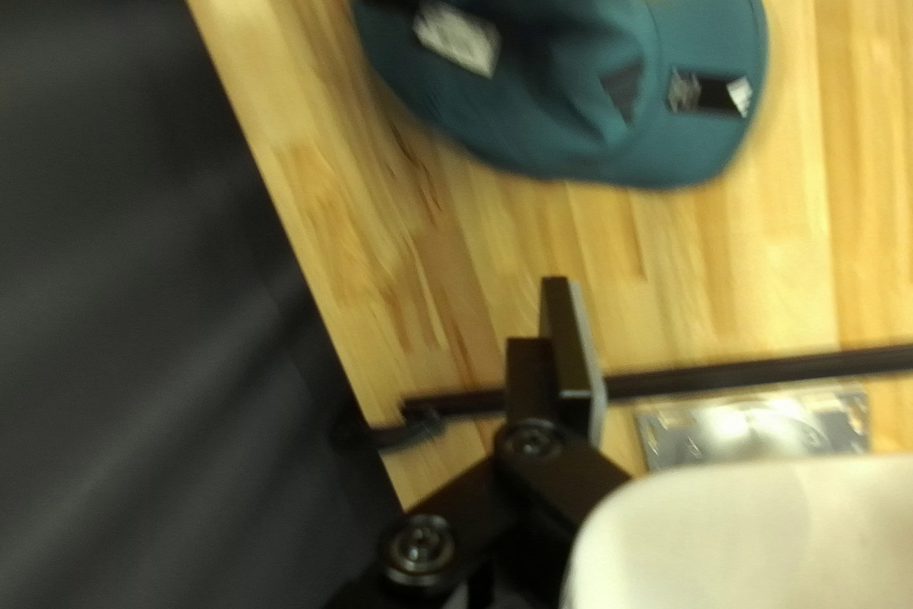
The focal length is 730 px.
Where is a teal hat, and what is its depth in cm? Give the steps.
Position in the image: (589, 80)
Endpoints: (379, 73), (764, 73)
Size in pixels = 764 - 379 = 385 px
Actual size ≈ 25.2 cm
Depth = focal length × actual size / size in pixels = 730 × 25.2 / 385 = 47.8 cm
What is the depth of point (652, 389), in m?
0.627
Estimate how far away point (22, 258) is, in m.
0.474
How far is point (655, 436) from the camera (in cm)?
65.2
